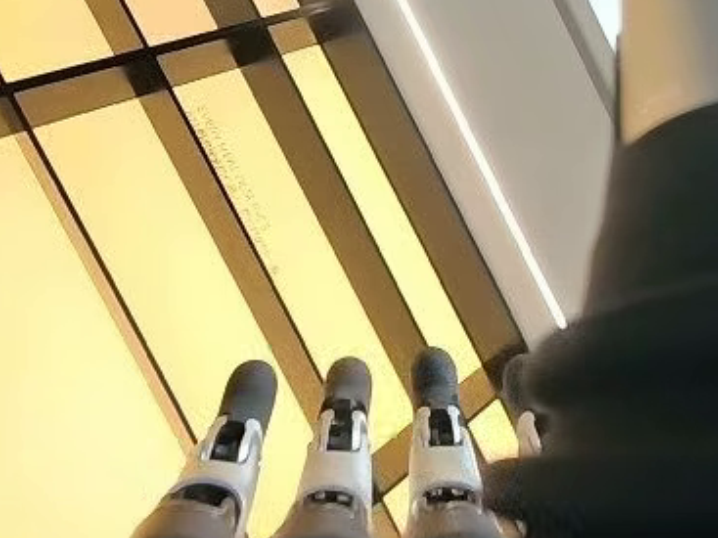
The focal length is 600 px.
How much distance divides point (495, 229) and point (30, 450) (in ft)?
1.891

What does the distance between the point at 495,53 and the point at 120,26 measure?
443 millimetres

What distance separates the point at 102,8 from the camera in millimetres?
708

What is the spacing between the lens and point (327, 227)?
0.808 metres

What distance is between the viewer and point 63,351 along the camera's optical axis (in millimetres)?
631

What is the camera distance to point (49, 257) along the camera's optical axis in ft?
2.089

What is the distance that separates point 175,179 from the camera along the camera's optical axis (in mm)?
718

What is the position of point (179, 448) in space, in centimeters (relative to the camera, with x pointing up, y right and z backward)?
(-19.0, -19.0, -66.7)

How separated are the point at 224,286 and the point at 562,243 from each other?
0.409 metres

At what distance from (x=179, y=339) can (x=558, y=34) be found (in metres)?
0.527

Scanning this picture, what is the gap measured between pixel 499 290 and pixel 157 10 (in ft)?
1.891

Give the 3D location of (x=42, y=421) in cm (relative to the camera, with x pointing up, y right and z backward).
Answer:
(-14.6, -30.6, -61.5)

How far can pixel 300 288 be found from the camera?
773mm

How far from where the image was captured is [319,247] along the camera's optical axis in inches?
31.16

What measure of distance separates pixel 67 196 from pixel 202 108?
190 millimetres

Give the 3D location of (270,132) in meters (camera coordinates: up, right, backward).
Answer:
(0.182, -0.116, -0.791)

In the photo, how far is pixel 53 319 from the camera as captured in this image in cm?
63.0

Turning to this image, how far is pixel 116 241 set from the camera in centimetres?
68.1
